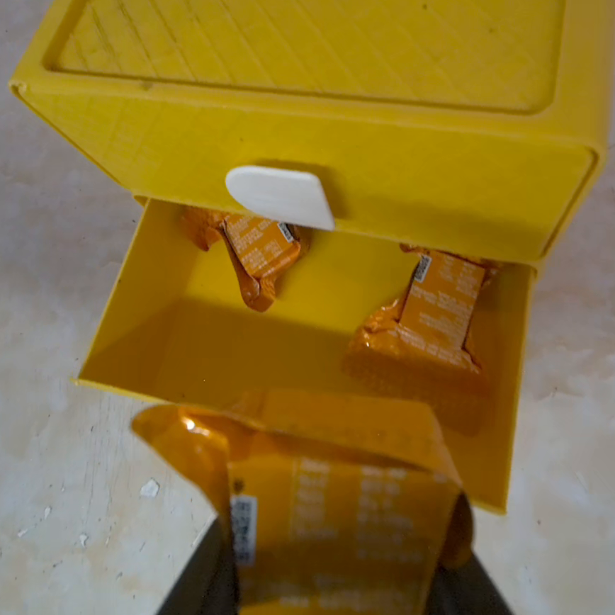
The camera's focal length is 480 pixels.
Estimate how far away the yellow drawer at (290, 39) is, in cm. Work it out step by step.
Real span: about 18.5 cm
Endpoints: (43, 21), (612, 64)
Span in pixels = sqrt((612 - 43)^2 + (64 - 21)^2) = 571 px
Depth = focal length * real span / span in pixels = 480 * 18.5 / 571 = 15.6 cm
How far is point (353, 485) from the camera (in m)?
0.072
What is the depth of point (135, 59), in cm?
16.1
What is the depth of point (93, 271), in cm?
40.5
